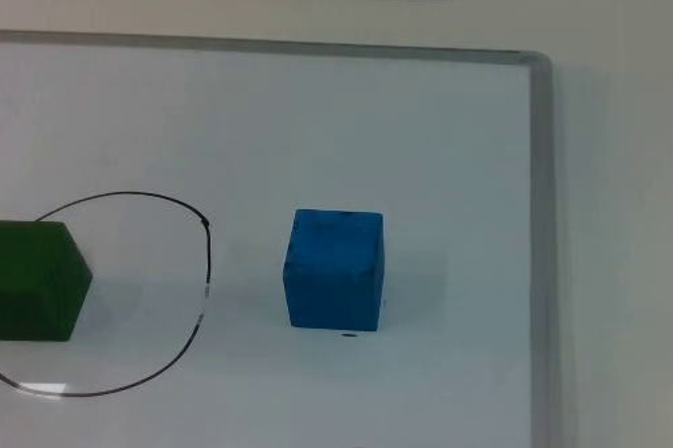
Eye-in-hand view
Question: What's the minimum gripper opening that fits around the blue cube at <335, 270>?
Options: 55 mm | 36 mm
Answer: 55 mm

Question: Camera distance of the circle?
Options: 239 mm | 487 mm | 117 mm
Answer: 487 mm

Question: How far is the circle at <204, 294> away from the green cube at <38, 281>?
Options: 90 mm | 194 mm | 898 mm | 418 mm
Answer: 90 mm

